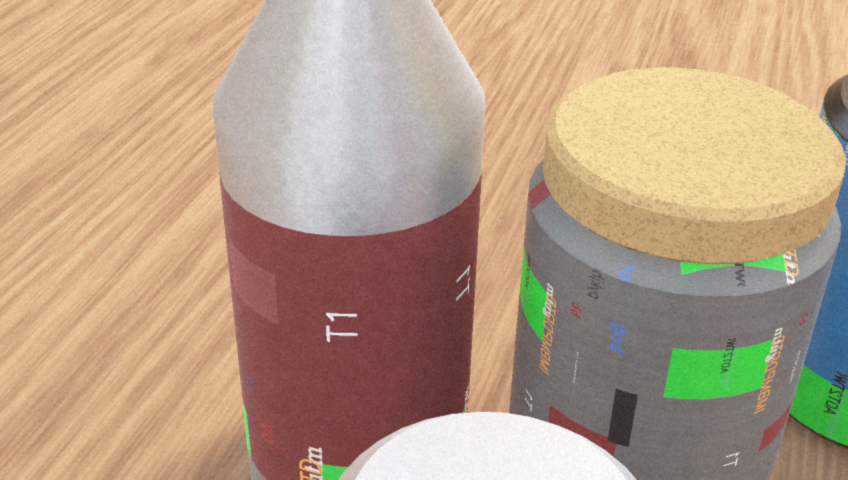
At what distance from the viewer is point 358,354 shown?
11.26 inches

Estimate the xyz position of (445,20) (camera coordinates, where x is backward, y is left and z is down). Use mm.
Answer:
(-628, -12, -123)

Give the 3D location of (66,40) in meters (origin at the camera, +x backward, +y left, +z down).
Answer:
(-0.599, 0.192, -0.107)

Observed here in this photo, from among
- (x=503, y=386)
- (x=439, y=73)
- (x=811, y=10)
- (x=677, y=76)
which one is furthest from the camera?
(x=811, y=10)

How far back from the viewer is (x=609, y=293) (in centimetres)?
25.4

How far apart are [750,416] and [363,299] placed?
9.9 centimetres

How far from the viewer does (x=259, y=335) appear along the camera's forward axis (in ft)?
0.966

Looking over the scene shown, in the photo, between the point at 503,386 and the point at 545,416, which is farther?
the point at 503,386

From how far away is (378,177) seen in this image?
256 mm

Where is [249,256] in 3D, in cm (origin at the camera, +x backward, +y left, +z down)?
(-28.1, 4.4, 0.4)

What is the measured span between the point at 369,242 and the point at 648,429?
8.2 centimetres

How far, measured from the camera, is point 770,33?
623mm

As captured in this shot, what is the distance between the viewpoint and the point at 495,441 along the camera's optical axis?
0.593ft

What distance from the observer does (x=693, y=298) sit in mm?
247

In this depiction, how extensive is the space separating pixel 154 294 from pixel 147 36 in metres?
0.228

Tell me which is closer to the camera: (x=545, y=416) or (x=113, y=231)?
(x=545, y=416)

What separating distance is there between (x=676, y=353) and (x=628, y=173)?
0.142 ft

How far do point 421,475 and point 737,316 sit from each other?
0.347ft

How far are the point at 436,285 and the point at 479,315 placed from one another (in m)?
0.136

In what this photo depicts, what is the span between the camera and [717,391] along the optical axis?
26.4cm

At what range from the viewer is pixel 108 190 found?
0.481m

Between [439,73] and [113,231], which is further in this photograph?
[113,231]

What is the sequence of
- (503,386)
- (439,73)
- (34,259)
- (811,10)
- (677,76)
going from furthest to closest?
(811,10)
(34,259)
(503,386)
(677,76)
(439,73)
